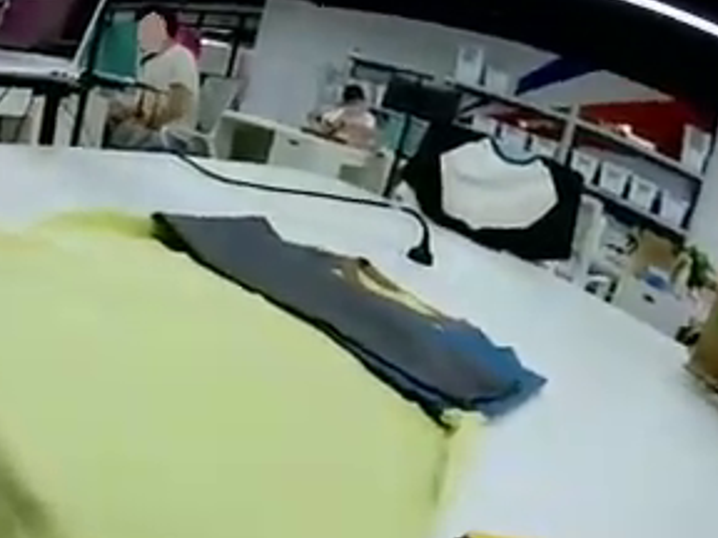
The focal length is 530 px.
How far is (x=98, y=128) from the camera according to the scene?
2.23 meters

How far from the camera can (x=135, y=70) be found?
189.2cm

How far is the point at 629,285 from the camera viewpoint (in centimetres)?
267.6

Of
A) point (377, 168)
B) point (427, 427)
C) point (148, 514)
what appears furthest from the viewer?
point (377, 168)

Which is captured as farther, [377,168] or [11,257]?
[377,168]

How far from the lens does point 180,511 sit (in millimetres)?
157

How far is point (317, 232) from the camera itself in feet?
2.20

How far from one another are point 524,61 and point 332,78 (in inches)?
89.23

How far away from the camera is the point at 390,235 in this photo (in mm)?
827

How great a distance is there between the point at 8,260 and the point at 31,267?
0.68 inches

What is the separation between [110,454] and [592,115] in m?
5.65

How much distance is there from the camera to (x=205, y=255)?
403 millimetres

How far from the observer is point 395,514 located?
0.655 ft

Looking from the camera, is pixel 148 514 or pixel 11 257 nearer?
pixel 148 514

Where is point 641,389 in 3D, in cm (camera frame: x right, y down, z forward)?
(34.0, 12.6, 54.0)

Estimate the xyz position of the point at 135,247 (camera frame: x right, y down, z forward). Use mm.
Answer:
(-174, -18, 387)

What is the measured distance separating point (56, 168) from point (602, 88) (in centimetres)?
556.7

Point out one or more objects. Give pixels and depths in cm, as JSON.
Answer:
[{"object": "laptop", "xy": [53, 8], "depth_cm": 81.9}]
